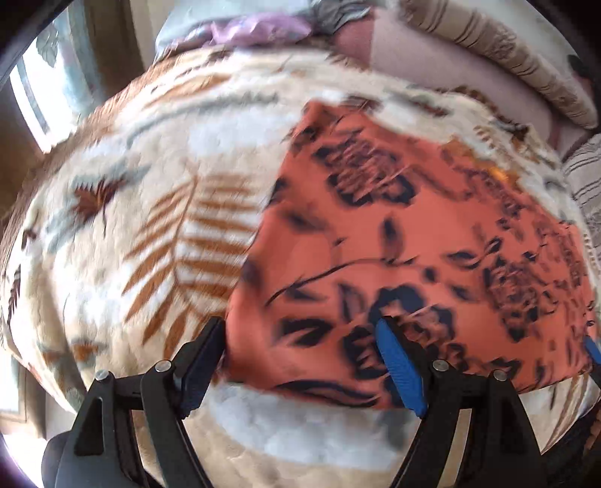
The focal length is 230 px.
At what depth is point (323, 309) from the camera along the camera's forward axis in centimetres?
10.8

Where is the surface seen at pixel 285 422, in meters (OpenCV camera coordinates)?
(-0.007, 0.087, 0.099)

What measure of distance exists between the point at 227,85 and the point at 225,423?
42.6 cm

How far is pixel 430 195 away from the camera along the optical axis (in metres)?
0.148

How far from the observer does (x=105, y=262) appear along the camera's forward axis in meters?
0.131

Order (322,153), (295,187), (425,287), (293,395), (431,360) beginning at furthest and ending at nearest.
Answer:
(322,153) → (295,187) → (425,287) → (293,395) → (431,360)

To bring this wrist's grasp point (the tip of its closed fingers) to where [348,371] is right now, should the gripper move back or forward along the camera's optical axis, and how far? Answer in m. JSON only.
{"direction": "back", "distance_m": 0.034}

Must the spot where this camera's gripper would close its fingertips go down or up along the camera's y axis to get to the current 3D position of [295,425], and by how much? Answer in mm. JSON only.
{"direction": "down", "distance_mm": 54}

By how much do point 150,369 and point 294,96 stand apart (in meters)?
0.336

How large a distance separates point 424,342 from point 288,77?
41.1 cm

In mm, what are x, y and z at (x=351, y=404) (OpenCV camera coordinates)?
(25, 72, 95)

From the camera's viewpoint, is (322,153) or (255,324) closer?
(255,324)

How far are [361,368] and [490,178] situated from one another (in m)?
0.259

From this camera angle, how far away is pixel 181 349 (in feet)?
0.262

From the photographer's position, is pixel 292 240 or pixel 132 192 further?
pixel 132 192

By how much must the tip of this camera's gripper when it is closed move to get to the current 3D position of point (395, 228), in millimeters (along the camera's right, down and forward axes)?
(60, -53, 5)

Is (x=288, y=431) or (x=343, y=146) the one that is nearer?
(x=288, y=431)

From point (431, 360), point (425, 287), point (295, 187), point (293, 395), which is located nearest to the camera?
point (431, 360)

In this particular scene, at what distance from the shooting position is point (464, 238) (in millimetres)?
132

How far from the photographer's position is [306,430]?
98 millimetres

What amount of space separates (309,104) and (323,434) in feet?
0.871

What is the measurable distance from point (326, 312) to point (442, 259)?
0.082 m

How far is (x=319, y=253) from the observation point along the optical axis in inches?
4.83

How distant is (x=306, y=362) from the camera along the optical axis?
96mm

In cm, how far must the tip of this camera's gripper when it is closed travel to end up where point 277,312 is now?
3.0

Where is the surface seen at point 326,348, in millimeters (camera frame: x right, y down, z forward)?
(12, 42, 99)

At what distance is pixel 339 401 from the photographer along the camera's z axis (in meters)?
0.095
